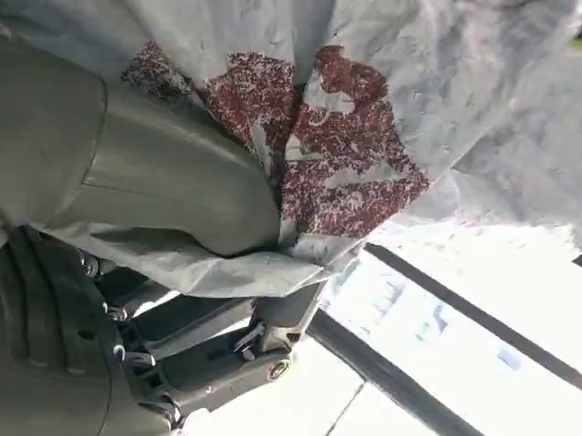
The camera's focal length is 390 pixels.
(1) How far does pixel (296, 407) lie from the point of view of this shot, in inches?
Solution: 106.7
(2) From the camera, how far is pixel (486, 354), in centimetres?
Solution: 246.1
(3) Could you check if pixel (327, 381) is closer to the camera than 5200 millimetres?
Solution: Yes.
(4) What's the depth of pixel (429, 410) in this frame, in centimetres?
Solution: 248.6
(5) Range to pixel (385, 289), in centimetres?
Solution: 270.3
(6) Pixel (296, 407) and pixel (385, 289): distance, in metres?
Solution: 1.017
